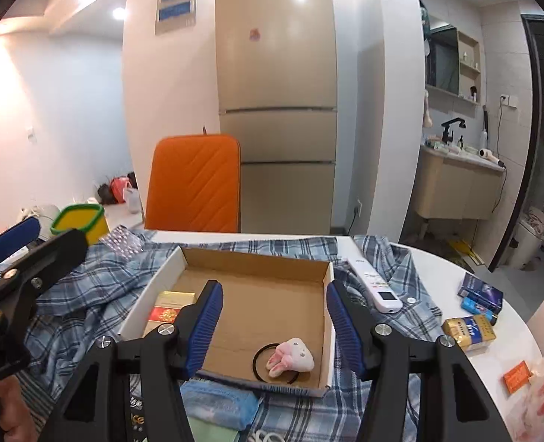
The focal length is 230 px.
How far is the shallow cardboard box at (259, 291) to the white table at (457, 272) in millimeters? Number only.
381
Say the depth of the shallow cardboard box at (259, 291). (in millimeters) Number only.
323
How much extra depth does the blue checked shirt at (100, 283) have over the point at (214, 416) in millimeters? Number only.
144
If you measured straight from the white remote at (375, 287) to the blue checked shirt at (100, 283) with a ruler, what would you get in millimeters? Number only.
426
How far does the point at (185, 119) sit from the point at (382, 344) in millimeters? Number only.
1667
Compute the depth of the white remote at (375, 287) in camera coordinates. (in millimeters) Number only.
285
Say the depth of the point at (382, 344). (in millimeters) Number only.
63
